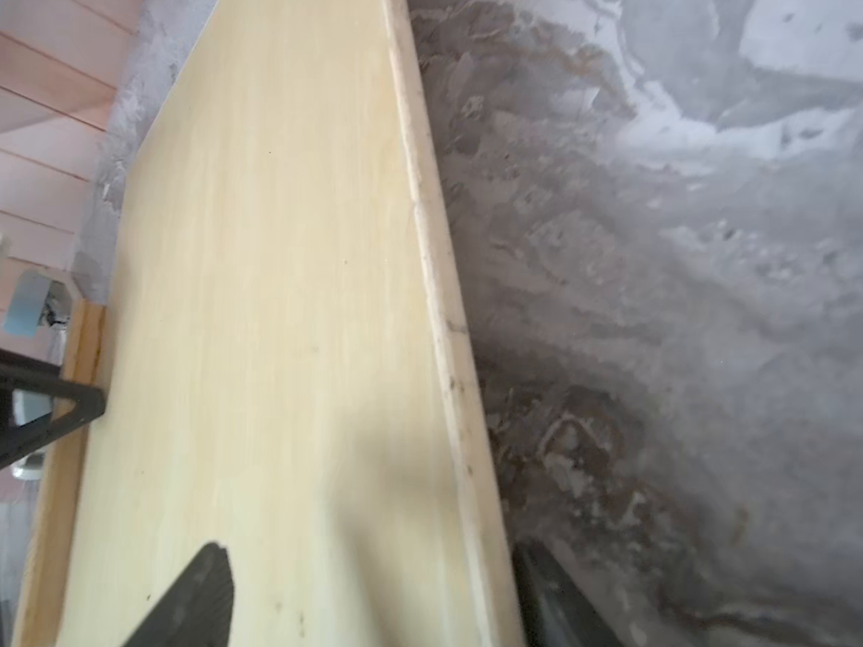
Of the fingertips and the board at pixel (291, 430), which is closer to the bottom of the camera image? The fingertips.
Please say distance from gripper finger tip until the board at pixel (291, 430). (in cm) 4.3 cm.
